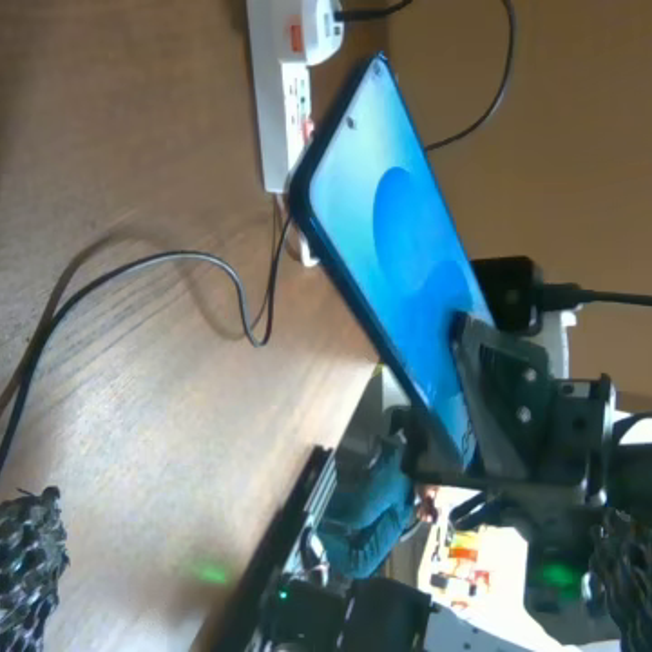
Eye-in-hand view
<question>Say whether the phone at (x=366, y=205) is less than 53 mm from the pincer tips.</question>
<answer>No.</answer>
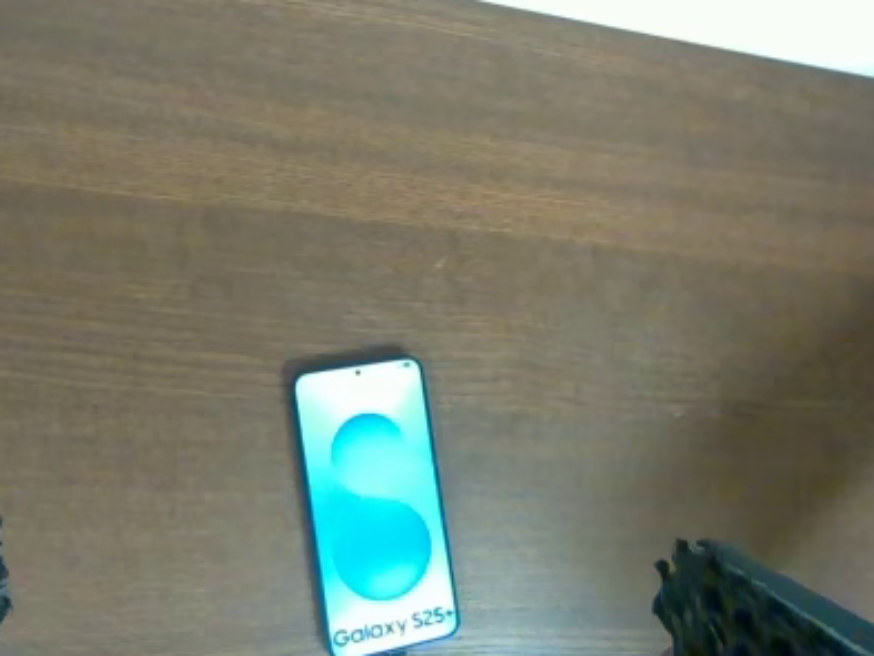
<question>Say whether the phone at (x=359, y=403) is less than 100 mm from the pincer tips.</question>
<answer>No.</answer>
